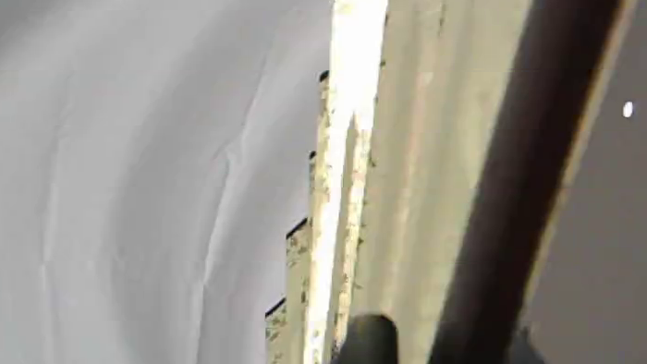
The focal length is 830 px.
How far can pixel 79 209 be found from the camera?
56.90 inches

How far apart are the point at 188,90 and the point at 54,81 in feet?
0.648

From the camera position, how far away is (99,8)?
1276 millimetres

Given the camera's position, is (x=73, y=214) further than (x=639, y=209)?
No

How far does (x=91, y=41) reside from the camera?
1.298 m

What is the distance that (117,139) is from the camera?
54.99 inches

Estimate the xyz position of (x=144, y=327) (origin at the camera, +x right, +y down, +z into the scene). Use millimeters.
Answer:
(-332, 273, 1617)

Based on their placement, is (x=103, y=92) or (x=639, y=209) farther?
(x=639, y=209)

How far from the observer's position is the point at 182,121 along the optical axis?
1.413 meters

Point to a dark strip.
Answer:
(508, 198)

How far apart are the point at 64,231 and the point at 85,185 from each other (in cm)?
9.4

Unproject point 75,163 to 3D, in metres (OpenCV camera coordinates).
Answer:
(-0.395, -0.031, 1.396)

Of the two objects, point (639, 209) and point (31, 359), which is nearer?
point (31, 359)

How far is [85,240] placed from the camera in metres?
1.481

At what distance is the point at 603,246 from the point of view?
3.153 meters

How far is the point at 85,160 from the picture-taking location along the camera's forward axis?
55.10 inches

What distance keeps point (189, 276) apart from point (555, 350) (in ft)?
7.187

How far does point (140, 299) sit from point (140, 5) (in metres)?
0.564
